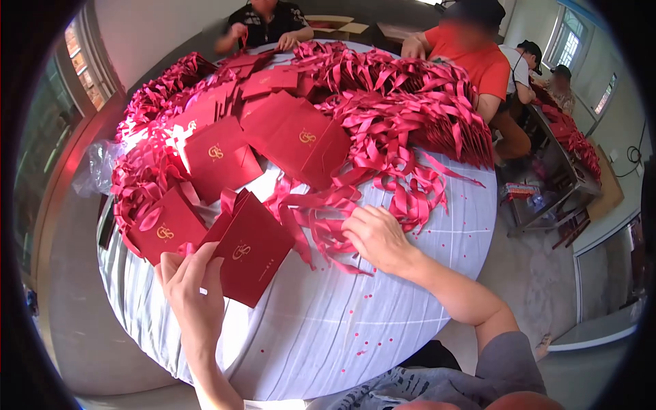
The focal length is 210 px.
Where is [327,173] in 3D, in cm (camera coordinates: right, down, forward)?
(-1.9, -6.5, 39.3)

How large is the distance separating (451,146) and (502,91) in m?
0.454

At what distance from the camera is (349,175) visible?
1.324 ft

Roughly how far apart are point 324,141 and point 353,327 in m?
0.330

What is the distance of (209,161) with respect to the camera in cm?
36.8

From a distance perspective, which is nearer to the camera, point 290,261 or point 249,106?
point 290,261

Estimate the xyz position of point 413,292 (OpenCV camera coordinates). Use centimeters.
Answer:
(12.6, 14.0, 31.5)

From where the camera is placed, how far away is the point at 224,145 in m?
0.373

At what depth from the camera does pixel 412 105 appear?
40.5 cm

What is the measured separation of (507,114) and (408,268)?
155.3 cm

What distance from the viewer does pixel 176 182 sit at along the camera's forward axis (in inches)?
12.98

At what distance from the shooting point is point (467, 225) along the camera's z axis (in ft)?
1.238

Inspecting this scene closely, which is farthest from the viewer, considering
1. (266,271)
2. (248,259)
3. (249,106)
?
(249,106)

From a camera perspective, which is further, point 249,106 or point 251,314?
point 249,106

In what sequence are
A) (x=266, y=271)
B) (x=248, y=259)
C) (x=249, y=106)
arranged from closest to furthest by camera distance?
(x=248, y=259), (x=266, y=271), (x=249, y=106)

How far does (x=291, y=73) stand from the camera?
1.506 feet

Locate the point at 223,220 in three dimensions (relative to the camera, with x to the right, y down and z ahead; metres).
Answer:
(-0.141, 0.015, 0.234)

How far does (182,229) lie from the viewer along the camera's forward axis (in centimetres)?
29.8

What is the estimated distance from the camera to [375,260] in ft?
0.954

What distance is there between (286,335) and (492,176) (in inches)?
23.17

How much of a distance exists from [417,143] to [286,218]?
0.321 m

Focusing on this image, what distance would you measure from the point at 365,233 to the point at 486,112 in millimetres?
642
